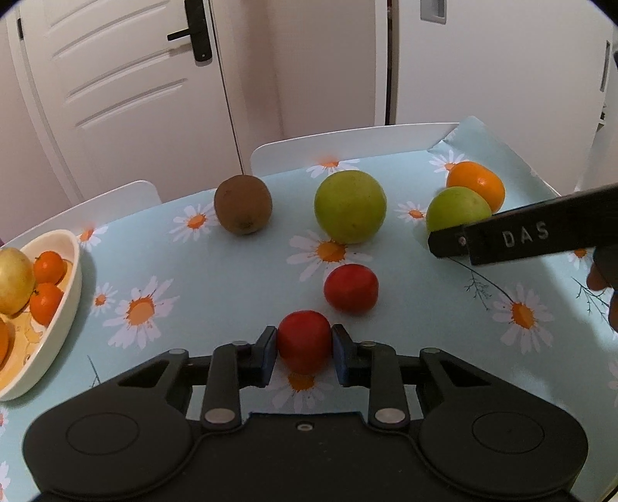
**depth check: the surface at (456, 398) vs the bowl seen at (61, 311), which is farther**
The bowl seen at (61, 311).

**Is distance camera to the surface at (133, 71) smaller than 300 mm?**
No.

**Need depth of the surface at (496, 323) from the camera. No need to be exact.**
Around 167 mm.

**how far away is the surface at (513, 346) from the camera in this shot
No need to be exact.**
Around 153 mm.

